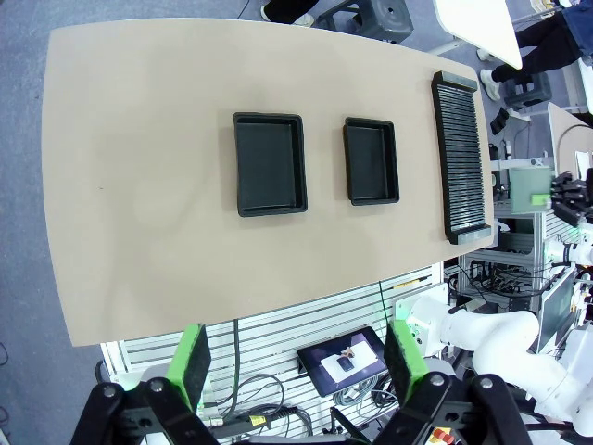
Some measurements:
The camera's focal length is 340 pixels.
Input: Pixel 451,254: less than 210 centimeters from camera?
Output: yes
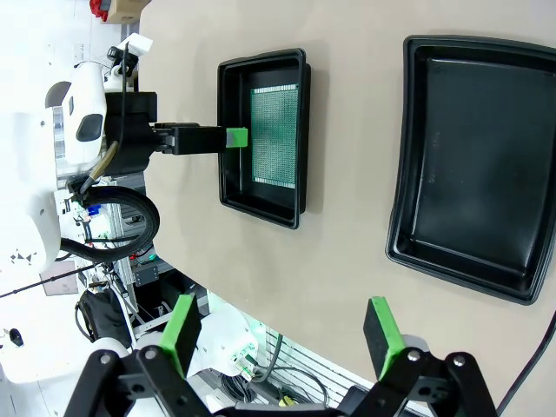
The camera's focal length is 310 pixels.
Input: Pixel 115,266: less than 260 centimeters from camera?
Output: yes
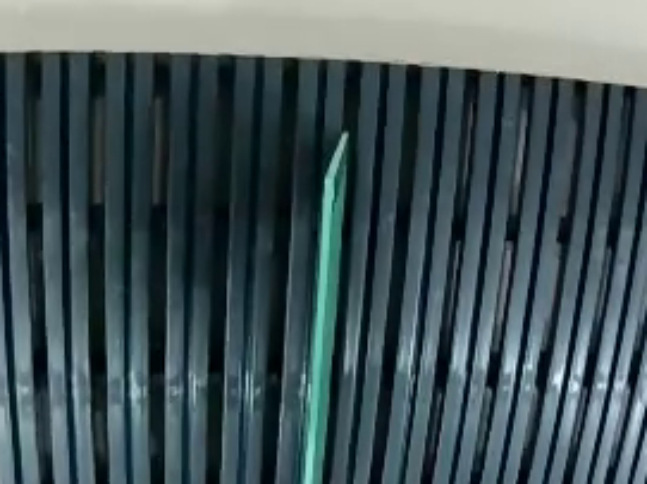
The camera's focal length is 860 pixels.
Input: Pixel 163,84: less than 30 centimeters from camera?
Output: yes
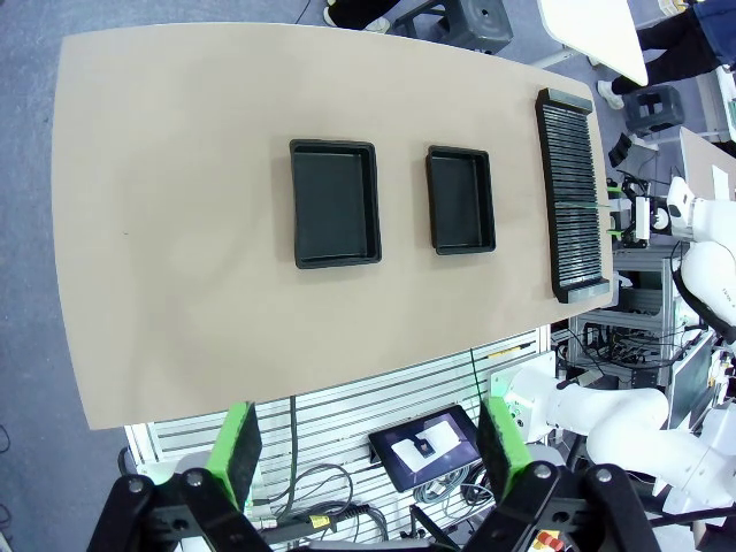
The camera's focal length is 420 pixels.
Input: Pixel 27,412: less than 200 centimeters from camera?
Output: yes
